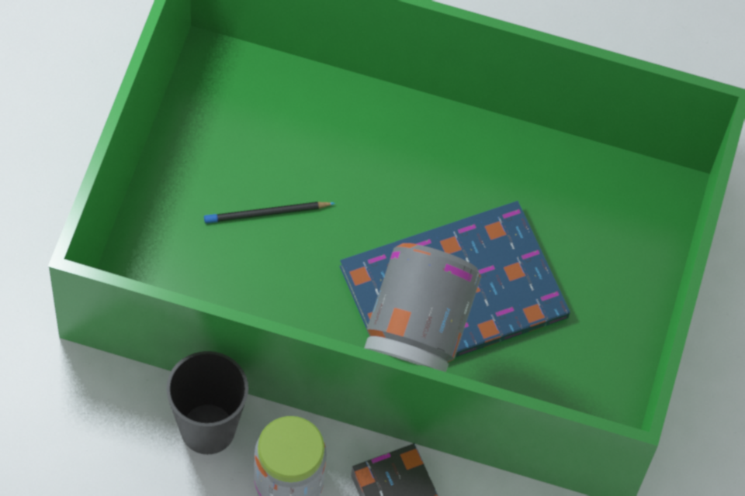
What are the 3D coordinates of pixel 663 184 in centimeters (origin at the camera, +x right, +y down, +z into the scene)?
(30.8, -6.8, 263.4)

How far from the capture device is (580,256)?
2592mm

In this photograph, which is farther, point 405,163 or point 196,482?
point 405,163

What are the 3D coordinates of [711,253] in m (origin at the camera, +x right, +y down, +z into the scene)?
(0.354, 0.005, 2.605)

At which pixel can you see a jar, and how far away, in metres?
(422, 306), 2.347 metres

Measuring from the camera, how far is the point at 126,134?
250.4cm

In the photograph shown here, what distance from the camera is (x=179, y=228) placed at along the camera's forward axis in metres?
2.58

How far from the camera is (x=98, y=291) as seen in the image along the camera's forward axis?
238.8 centimetres

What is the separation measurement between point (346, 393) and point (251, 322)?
5.38 inches

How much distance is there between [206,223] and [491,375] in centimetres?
33.6

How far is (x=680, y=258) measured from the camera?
2597 millimetres

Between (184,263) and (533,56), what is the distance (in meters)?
0.42

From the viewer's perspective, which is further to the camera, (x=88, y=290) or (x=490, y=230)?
(x=490, y=230)

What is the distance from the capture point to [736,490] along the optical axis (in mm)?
2491

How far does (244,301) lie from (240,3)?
0.32m

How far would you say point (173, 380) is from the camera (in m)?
2.41

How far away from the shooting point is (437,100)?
266.4 centimetres
